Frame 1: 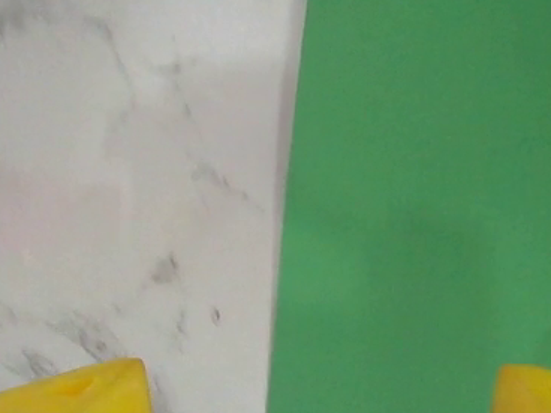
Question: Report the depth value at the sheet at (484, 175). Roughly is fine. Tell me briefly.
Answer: Somewhere near 15 centimetres.

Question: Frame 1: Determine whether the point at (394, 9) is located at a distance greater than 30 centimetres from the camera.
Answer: No

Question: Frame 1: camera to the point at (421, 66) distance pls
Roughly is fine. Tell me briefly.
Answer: The depth is 16 centimetres.

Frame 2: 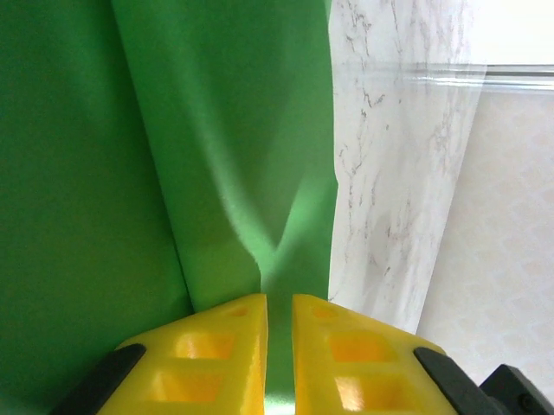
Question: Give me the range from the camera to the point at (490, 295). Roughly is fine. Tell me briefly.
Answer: It's about 60 centimetres away.

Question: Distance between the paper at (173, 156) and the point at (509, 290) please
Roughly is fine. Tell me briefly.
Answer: roughly 69 centimetres

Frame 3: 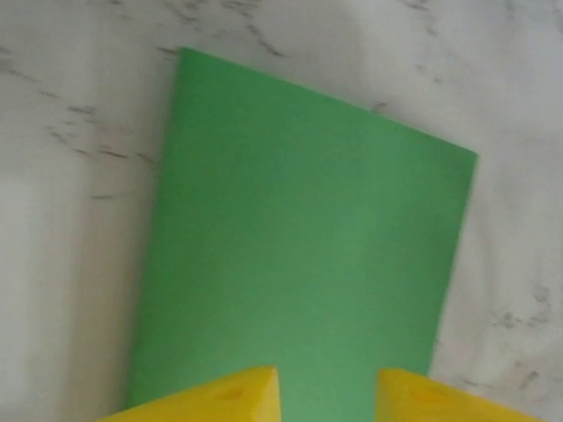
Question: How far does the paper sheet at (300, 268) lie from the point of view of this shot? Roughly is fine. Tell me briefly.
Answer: Depth: 11 centimetres.

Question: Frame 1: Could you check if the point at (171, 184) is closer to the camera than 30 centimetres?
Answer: Yes

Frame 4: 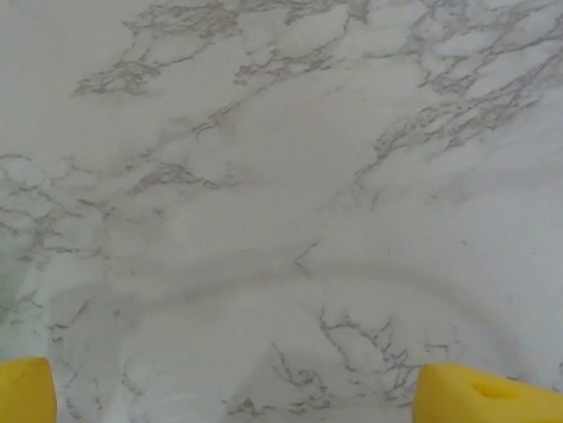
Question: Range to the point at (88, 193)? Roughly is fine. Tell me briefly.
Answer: Its depth is about 31 centimetres.

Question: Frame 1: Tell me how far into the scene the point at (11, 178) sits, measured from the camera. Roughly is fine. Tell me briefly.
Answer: About 26 centimetres from the camera.

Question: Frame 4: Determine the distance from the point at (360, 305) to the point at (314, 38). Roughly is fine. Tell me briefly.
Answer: Around 14 centimetres.

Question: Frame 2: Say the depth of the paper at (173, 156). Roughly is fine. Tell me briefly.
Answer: I'd estimate 7 centimetres.

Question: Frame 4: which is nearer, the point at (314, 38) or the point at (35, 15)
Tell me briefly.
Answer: The closer one is the point at (314, 38).

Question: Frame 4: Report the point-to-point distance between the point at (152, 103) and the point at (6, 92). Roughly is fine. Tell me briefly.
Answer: Roughly 13 centimetres.

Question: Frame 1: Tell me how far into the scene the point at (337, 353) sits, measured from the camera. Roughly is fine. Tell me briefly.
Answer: It's 18 centimetres away.

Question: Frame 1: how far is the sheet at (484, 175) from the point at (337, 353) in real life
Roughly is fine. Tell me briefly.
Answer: Estimated: 7 centimetres.

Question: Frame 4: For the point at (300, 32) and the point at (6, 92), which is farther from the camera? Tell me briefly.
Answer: The point at (6, 92).

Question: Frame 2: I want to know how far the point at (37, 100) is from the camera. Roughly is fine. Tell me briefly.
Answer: It's roughly 5 centimetres from the lens.

